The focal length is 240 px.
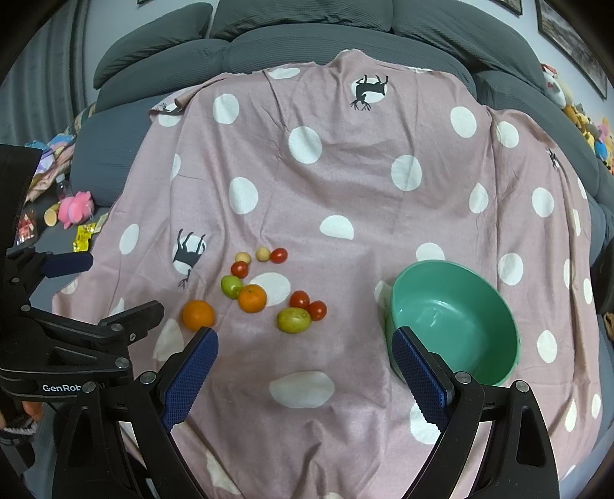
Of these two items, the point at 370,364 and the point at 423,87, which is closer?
the point at 370,364

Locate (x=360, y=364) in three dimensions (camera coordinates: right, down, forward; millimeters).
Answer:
(65, 123, 262)

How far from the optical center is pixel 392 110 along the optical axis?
13.99 inches

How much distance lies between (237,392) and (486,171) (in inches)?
24.73

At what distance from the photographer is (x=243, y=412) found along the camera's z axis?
20.8 cm

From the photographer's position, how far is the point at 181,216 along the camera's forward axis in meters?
0.39

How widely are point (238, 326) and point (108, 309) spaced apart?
265 millimetres

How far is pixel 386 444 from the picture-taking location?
7.18 inches

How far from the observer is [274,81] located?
369mm

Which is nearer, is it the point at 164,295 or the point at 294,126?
the point at 164,295

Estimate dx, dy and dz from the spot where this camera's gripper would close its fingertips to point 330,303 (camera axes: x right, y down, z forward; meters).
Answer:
(0.037, 0.024, 0.224)

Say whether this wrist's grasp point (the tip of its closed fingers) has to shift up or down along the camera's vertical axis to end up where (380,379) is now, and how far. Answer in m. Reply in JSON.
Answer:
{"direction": "down", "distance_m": 0.094}

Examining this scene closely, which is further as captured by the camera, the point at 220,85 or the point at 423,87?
the point at 220,85

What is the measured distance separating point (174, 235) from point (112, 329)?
34.2 centimetres

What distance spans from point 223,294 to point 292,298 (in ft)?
0.37

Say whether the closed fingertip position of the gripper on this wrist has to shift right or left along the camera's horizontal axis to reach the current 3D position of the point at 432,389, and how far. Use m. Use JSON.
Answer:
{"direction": "right", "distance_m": 0.044}

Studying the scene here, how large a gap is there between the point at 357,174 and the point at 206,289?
33.7cm

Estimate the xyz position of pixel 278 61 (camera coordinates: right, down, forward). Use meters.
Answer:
(-0.068, -0.505, 0.432)

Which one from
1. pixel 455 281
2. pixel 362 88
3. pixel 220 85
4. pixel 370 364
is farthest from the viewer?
pixel 220 85

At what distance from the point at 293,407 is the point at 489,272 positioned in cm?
46.3

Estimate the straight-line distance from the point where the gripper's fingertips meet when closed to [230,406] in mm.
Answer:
163

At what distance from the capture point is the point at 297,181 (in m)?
0.45

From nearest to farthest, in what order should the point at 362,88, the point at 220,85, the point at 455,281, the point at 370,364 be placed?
1. the point at 370,364
2. the point at 455,281
3. the point at 362,88
4. the point at 220,85

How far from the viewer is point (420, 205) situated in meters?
0.44

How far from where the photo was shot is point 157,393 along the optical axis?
2.37 inches

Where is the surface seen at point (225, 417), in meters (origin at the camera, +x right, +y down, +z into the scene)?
(-0.085, 0.165, 0.203)

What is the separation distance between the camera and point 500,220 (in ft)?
1.27
